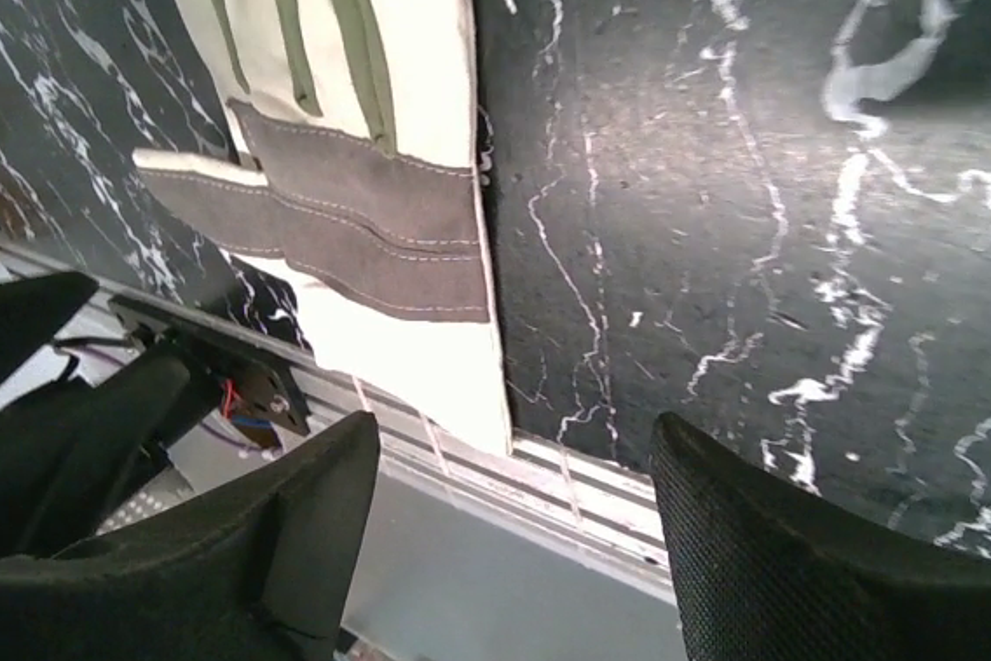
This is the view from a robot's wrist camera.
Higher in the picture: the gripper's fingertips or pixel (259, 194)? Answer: In the picture, pixel (259, 194) appears higher than the gripper's fingertips.
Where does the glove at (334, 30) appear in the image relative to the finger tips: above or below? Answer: The glove at (334, 30) appears above the finger tips in the image.
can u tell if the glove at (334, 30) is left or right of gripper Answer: Relative to the end effector, the glove at (334, 30) falls on the left.
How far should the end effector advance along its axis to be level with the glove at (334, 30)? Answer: The remaining forward travel before the fingers are even with the glove at (334, 30) is 0.14 metres.
